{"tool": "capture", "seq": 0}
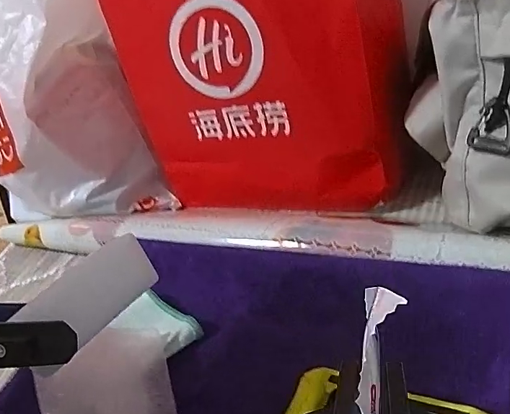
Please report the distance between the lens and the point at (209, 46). Close to 32.7 cm.
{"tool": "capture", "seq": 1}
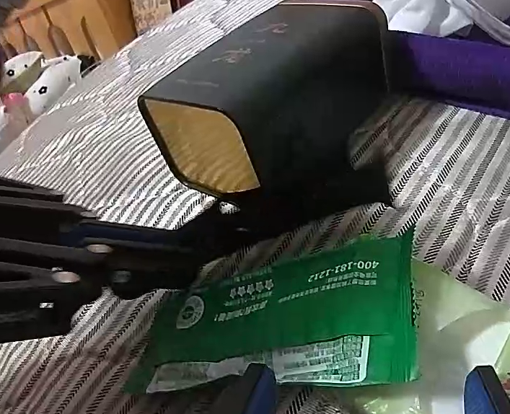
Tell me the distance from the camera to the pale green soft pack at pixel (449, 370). 11.0 cm.
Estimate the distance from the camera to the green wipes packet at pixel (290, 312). 14.7 cm.
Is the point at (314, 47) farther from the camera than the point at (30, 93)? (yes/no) no
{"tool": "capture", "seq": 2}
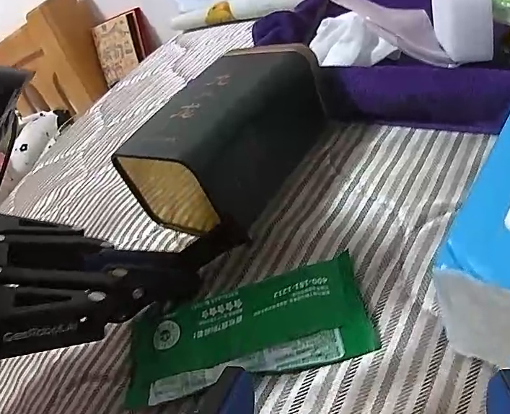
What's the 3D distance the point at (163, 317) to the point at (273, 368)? approx 7.5 cm
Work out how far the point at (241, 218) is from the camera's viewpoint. Its depth is about 24.6 cm.
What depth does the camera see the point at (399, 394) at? It's 15.4 cm away.
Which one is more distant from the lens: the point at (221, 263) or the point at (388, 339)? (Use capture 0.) I'd go with the point at (221, 263).
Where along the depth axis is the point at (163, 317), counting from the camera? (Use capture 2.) It's about 23.2 cm away.
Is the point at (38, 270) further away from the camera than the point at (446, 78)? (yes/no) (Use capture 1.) no
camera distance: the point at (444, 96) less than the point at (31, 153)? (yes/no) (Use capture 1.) yes
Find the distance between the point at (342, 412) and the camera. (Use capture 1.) Somewhere near 13.9 cm.
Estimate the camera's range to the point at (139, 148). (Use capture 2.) I'd say 24.7 cm.
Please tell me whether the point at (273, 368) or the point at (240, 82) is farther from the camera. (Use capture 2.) The point at (240, 82) is the more distant one.
